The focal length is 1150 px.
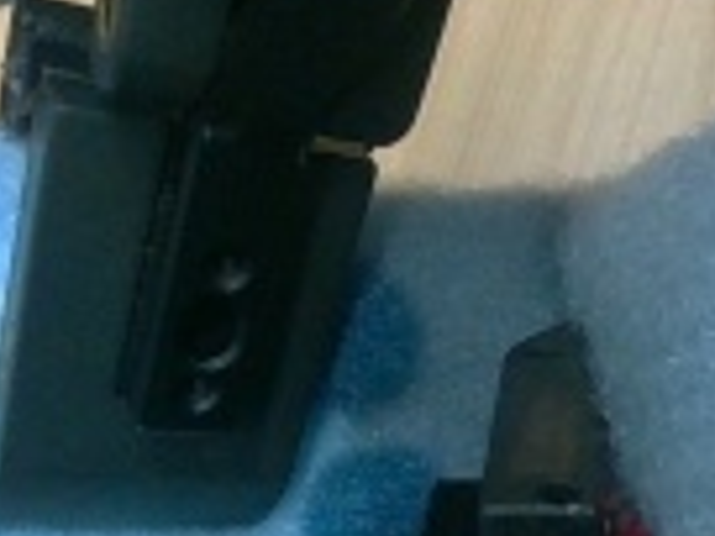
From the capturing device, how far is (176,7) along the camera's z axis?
87mm

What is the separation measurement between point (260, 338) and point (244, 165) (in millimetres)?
16

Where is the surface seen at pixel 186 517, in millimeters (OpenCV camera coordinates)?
(-16, 24, 111)

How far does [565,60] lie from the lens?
1.001 ft

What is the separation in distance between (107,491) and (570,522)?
5.1 centimetres

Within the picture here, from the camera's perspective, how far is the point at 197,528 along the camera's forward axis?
0.112 m

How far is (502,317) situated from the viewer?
0.323 ft

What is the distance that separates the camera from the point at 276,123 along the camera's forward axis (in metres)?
0.088

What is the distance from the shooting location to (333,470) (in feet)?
0.328

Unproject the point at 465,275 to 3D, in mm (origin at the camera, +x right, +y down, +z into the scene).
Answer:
(10, 1, 101)

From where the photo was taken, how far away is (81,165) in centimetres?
9.3

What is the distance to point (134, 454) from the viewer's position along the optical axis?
0.104 metres

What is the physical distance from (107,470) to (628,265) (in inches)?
1.92

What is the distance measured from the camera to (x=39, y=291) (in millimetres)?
97

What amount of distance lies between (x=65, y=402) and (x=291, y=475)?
0.020 metres

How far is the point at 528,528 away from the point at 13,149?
0.203 feet

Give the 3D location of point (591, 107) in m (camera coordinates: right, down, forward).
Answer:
(0.061, -0.041, 0.294)

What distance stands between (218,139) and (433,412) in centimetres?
2.8
